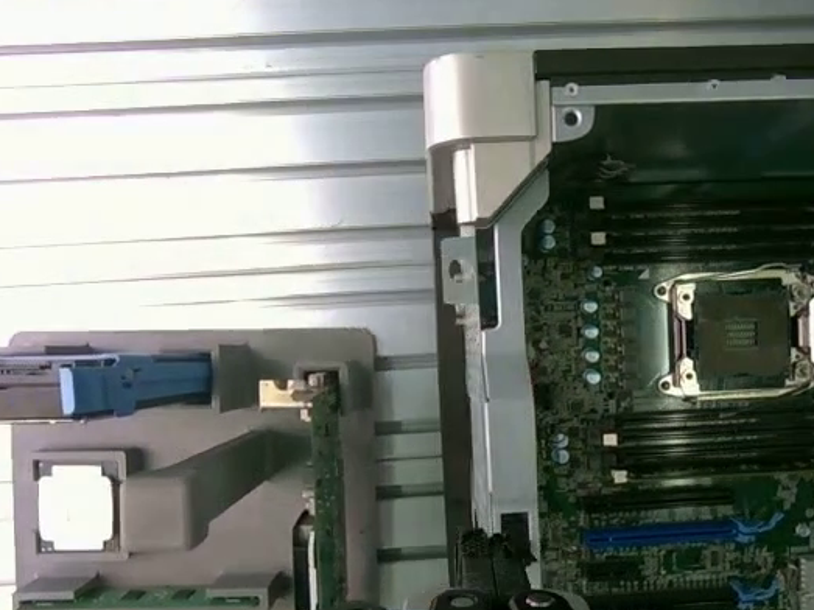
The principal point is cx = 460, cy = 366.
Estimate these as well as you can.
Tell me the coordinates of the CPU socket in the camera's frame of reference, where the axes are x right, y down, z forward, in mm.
(166, -27, 363)
